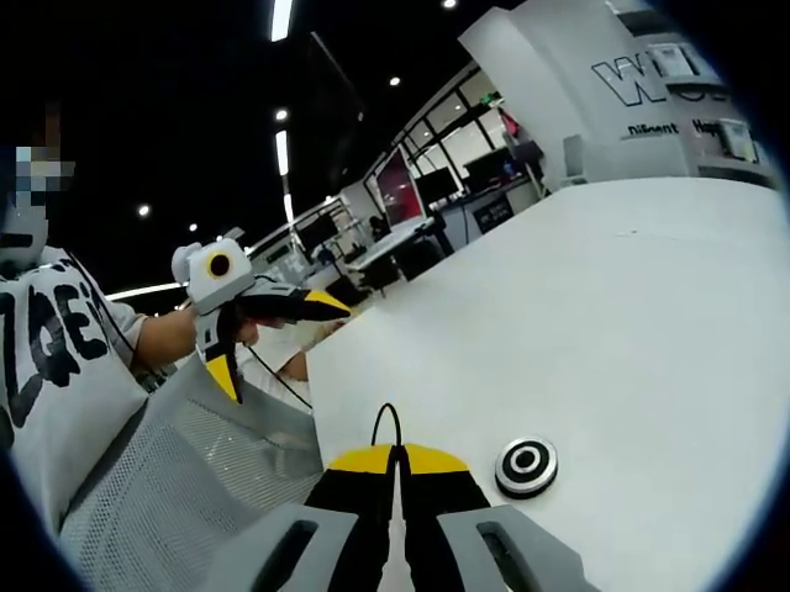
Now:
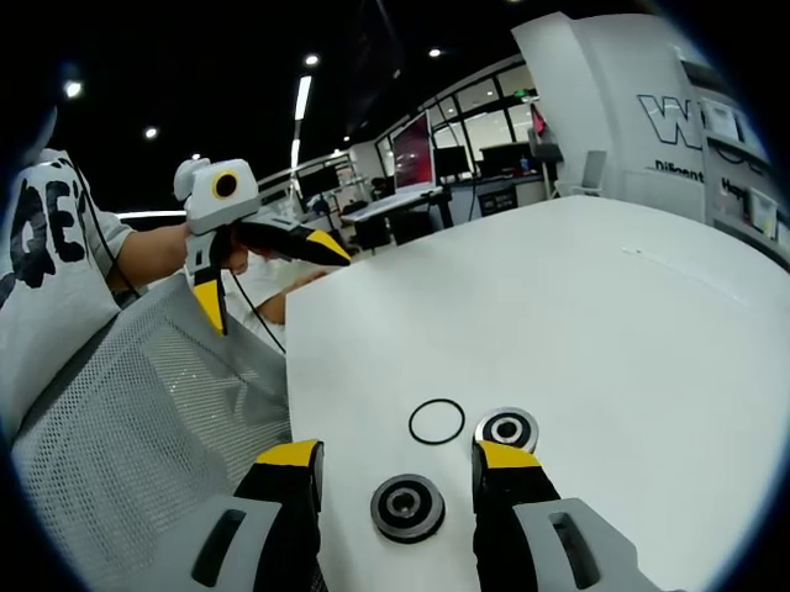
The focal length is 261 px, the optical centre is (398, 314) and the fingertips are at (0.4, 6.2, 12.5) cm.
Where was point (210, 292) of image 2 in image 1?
[221, 367]
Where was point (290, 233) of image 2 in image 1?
[289, 298]
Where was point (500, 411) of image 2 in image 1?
[518, 441]
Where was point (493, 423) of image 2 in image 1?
[511, 455]
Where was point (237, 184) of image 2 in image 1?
[230, 262]
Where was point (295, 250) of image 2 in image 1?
[298, 313]
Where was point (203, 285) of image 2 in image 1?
[213, 361]
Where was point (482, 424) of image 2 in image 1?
[501, 457]
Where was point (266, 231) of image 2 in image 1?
[266, 300]
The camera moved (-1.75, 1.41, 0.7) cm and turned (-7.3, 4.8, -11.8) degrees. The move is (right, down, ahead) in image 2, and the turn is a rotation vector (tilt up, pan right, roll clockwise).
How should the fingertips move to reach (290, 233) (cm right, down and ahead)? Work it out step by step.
Same point in image 1: (289, 298)
Lens distortion: too large to triangulate
Depth by eye ≈ 22.4 cm
Right of the camera ≈ -10.2 cm
Down from the camera ≈ -7.6 cm
From the fingertips = (right, down, depth) - fingertips = (-10.2, -7.6, 22.4) - (0.4, 6.2, 12.5) = (-10.6, -13.8, 9.9) cm
Is that point where the fingertips would close? no
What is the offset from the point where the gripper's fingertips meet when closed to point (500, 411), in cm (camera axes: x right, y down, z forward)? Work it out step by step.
Same point in image 1: (518, 441)
Lens distortion: too large to triangulate
Depth by eye ≈ 15.8 cm
Right of the camera ≈ 6.9 cm
Down from the camera ≈ 6.6 cm
From the fingertips = (right, down, depth) - fingertips = (6.9, 6.6, 15.8) - (0.4, 6.2, 12.5) = (6.5, 0.4, 3.3) cm
Is that point where the fingertips would close? no
